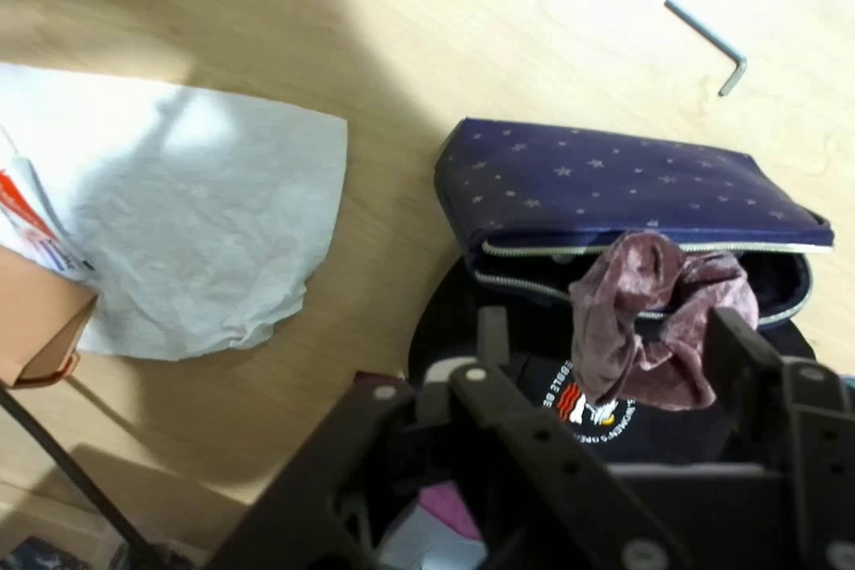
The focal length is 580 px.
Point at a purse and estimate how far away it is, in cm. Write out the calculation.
Pixel: (545, 187)
Edge pixels: (440, 202), (832, 245)
Apparent span = √((832 - 440)² + (245 - 202)²) = 394 px
Real span ≈ 17.7 cm
Depth = focal length · real span / apparent span = 580 · 17.7 / 394 = 26.1 cm
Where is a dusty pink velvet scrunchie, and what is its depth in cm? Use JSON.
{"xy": [640, 382], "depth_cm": 23.0}
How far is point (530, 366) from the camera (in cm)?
34.5
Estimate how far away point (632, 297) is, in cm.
21.3
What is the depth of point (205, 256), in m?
0.353
